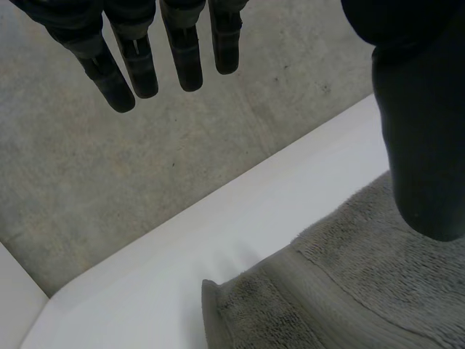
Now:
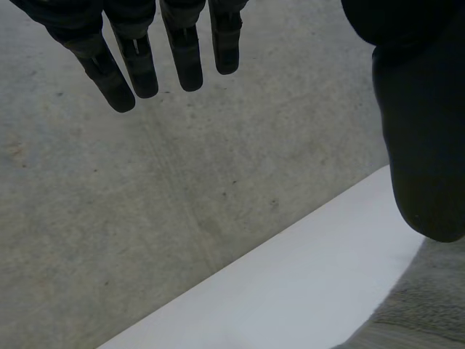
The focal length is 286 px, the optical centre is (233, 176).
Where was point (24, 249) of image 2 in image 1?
[100, 133]
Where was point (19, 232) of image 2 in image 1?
[93, 118]
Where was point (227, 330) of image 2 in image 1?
[294, 188]
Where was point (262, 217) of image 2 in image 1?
[314, 104]
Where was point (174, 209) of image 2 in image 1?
[228, 95]
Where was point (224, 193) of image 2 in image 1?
[276, 79]
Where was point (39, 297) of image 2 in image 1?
[119, 175]
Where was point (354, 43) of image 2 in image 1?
out of view
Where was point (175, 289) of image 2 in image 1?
[234, 171]
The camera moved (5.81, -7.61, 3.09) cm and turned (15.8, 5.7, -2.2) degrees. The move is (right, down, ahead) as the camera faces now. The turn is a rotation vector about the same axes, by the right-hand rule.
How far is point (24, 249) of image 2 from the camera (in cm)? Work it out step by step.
In image 1: (100, 133)
Lens distortion: small
Corrected for the turn = (100, 133) rotated by (-15.8, -5.7, 2.2) degrees = (65, 206)
Disparity in y = 206 - 249 = -43 px
Pixels from centre = 206 - 176 = 30 px
Depth = (focal length * move down - pixels from centre * move ahead) / disparity = (286 * (-7.61) - 30 * 3.09) / (-43) = (-2176.46 - 92.7) / (-43) = -2269.16 / (-43) = 52.8 cm
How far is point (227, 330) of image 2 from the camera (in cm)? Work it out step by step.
In image 1: (294, 188)
Lens distortion: small
Corrected for the turn = (294, 188) rotated by (-15.8, -5.7, 2.2) degrees = (265, 271)
Disparity in y = 271 - 330 = -59 px
Pixels from centre = 271 - 176 = 95 px
Depth = (focal length * move down - pixels from centre * move ahead) / disparity = (286 * (-7.61) - 95 * 3.09) / (-59) = (-2176.46 - 293.55) / (-59) = -2470.01 / (-59) = 41.9 cm
